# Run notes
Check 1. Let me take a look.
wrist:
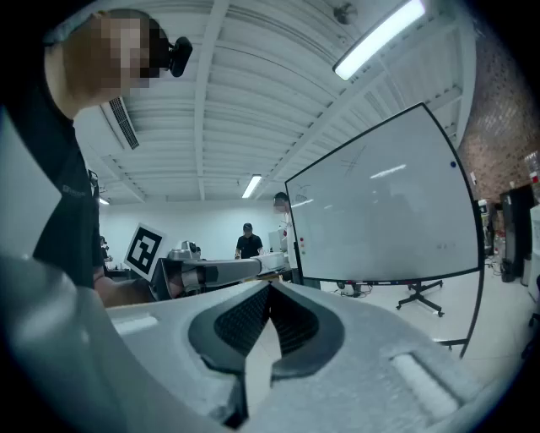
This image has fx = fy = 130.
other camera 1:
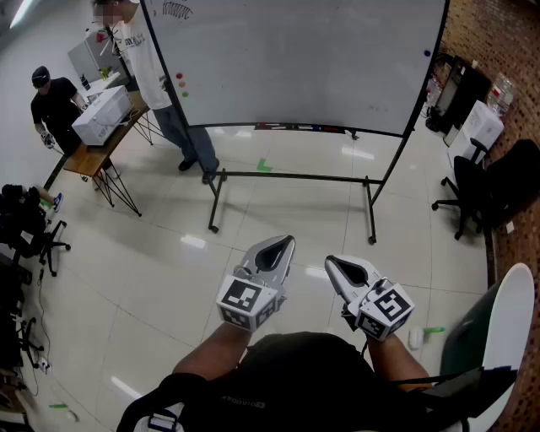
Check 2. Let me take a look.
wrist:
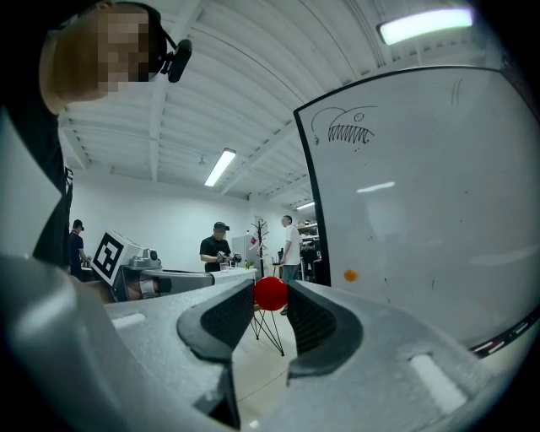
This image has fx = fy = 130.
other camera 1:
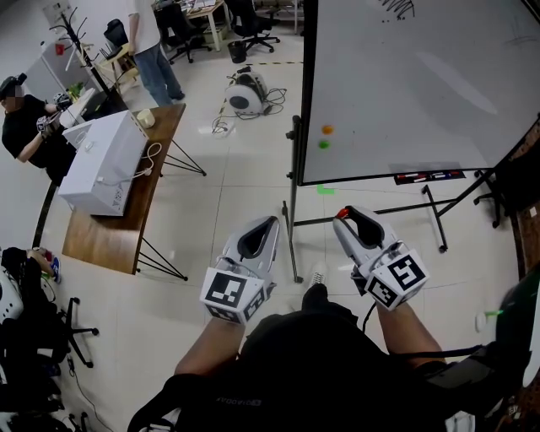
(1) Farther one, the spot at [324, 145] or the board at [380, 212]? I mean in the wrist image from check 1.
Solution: The spot at [324, 145]
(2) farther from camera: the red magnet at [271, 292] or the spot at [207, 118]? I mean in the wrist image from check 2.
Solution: The spot at [207, 118]
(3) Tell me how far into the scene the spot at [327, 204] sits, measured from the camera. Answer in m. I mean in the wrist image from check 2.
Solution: Around 0.32 m
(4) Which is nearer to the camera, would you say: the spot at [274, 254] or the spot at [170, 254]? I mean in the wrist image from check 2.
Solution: The spot at [170, 254]
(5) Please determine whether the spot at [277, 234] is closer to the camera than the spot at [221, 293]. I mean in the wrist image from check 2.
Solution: No
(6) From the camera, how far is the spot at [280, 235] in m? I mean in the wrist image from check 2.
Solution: Around 4.28 m
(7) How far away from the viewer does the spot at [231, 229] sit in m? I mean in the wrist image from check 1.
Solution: Around 3.85 m
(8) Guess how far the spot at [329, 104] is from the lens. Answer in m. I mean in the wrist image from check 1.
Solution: Around 1.42 m
